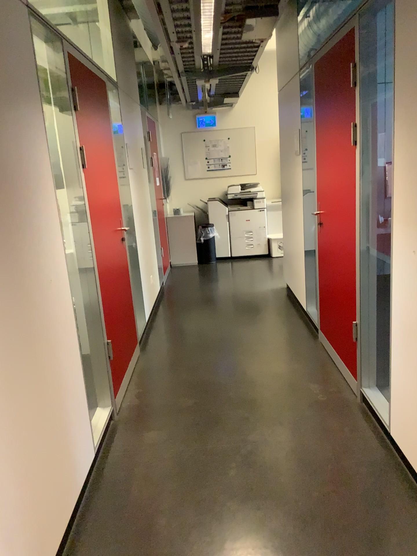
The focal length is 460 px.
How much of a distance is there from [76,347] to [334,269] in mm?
1691

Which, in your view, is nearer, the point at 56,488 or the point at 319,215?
the point at 56,488

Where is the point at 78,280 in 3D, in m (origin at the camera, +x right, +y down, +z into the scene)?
(-0.68, 0.04, 2.44)

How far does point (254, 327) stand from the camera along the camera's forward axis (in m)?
4.15

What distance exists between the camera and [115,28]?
395cm

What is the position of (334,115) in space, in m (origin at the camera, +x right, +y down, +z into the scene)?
(0.78, -0.97, 2.85)

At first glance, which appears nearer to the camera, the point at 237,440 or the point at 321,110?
the point at 237,440

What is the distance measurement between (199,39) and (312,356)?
7.76 feet

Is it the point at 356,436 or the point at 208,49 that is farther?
the point at 208,49

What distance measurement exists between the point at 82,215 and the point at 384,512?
2040mm

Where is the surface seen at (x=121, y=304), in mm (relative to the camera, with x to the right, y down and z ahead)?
(-615, 230, 3309)

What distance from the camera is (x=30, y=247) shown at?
1.70 m

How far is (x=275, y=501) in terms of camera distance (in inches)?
79.5

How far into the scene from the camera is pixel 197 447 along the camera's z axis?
2451 mm

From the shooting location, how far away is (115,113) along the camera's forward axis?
370cm

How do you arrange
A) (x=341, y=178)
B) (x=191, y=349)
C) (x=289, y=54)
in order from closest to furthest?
(x=341, y=178) → (x=191, y=349) → (x=289, y=54)

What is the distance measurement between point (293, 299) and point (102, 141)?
2.65 m

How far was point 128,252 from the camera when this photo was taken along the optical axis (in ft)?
12.0

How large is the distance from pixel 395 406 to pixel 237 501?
0.87 m

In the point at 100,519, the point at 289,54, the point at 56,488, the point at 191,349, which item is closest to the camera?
the point at 56,488

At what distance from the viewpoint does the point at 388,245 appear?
245cm

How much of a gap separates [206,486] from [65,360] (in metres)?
0.88

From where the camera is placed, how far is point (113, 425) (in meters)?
2.73
